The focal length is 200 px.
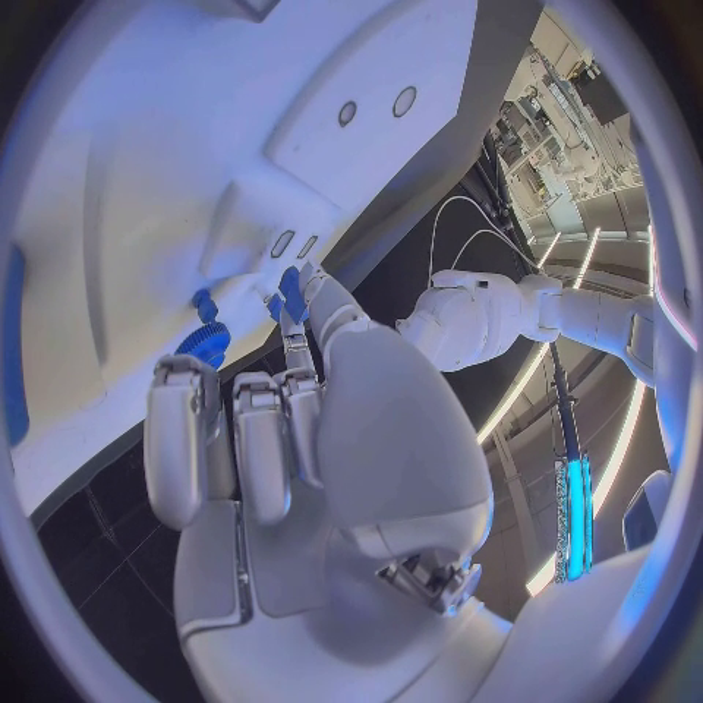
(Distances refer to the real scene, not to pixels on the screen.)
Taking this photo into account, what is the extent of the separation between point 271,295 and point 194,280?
11.3 centimetres

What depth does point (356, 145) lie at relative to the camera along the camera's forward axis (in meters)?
0.105

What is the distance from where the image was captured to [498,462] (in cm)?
207.6

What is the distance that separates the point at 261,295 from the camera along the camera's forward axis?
0.559 ft

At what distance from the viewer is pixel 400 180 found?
0.209m

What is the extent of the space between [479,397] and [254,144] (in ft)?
4.460

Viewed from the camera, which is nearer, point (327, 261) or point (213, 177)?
point (213, 177)

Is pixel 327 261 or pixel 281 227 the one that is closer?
pixel 281 227

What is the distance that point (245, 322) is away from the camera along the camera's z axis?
215mm

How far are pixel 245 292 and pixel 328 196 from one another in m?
0.099

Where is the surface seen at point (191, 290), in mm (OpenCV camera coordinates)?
(-101, -32, 104)

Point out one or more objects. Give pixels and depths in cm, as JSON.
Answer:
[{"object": "blue gear", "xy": [199, 341], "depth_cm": 13.9}]

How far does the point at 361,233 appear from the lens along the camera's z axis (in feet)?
0.914

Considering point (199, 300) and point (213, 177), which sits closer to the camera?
point (213, 177)

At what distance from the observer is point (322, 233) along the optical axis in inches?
7.02

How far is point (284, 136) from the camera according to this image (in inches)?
2.75

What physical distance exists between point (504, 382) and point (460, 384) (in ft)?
1.271

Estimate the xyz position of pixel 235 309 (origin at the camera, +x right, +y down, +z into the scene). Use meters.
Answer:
(-0.106, -0.032, 0.173)
